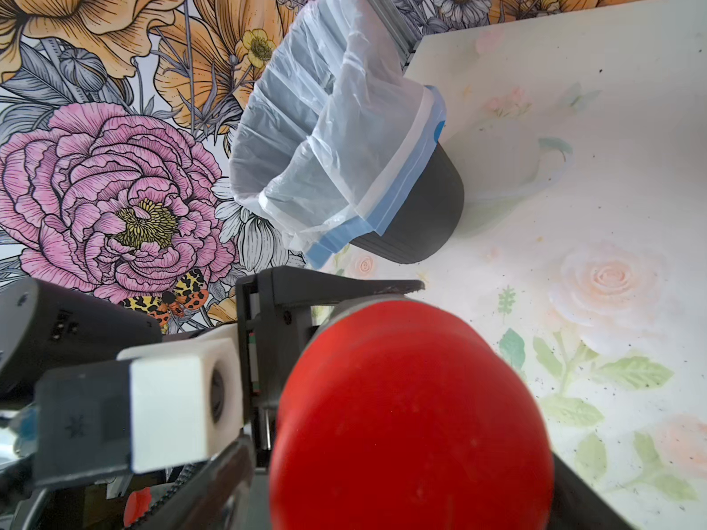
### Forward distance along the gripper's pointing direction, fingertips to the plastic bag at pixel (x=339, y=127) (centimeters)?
I'd say 21.7 cm.

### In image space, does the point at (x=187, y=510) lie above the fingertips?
No.

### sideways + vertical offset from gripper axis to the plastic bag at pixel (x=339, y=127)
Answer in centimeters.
Go 4.0 cm left and 8.0 cm up.

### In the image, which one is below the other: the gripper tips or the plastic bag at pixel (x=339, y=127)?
The gripper tips appear below the plastic bag at pixel (x=339, y=127) in the image.

